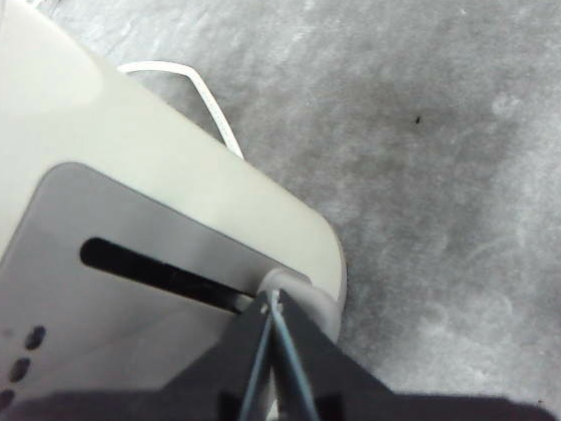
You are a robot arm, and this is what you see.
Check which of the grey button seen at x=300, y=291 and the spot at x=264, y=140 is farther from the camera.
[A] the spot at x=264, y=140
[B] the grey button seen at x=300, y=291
A
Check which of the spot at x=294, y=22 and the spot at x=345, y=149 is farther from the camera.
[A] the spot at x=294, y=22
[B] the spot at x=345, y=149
A
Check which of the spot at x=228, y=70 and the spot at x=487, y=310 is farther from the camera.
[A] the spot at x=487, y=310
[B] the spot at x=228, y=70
B
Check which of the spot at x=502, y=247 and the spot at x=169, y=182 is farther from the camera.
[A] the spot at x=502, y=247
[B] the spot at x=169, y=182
A
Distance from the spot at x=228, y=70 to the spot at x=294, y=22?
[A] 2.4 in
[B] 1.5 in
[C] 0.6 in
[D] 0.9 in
A
